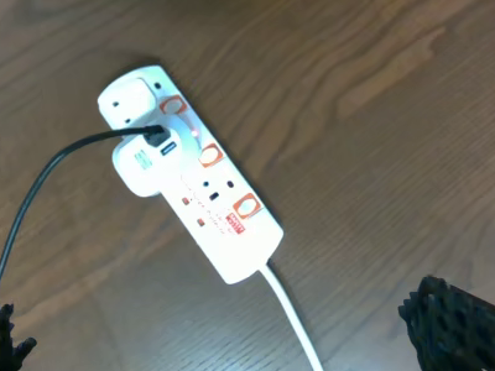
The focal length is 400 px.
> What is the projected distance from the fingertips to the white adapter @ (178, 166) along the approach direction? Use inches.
9.0 inches.
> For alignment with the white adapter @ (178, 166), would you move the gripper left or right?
Left.
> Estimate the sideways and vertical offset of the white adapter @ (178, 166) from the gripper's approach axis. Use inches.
0.6 inches to the left, then 2.1 inches down.
